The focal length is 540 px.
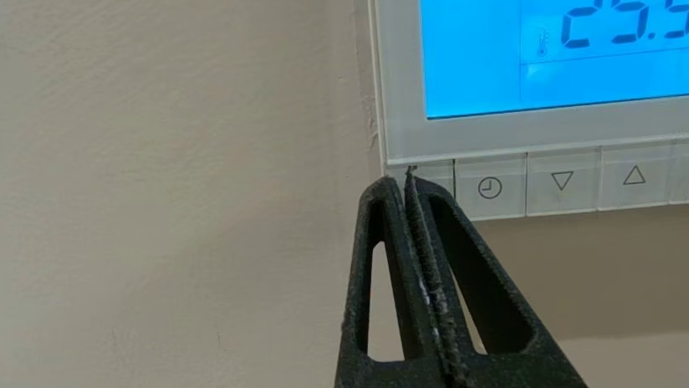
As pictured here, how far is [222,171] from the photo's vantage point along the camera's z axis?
5.27 inches

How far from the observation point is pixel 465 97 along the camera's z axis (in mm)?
115

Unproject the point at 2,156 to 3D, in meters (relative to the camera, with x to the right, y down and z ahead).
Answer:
(-0.086, -0.009, 0.134)

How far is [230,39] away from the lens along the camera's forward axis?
0.125 meters

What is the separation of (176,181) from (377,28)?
2.44 inches

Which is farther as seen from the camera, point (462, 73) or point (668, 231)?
point (668, 231)

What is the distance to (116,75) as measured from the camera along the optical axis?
12.8 cm

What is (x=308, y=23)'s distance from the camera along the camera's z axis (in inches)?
4.89

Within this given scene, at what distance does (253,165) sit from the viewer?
0.133m

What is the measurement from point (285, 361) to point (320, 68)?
80 millimetres

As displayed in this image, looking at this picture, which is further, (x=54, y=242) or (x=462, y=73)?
(x=54, y=242)

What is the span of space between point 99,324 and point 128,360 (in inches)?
0.54

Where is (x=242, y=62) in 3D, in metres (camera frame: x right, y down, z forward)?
(-0.024, -0.030, 0.127)

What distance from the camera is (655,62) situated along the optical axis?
0.111m

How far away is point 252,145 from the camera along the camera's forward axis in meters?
0.132

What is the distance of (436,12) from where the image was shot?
11.0cm

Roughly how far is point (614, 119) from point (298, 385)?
10.6 cm

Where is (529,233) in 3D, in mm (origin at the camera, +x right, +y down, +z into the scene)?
(47, 10, 136)

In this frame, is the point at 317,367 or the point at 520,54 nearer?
the point at 520,54

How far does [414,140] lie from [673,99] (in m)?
0.053

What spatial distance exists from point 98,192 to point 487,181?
0.314 feet
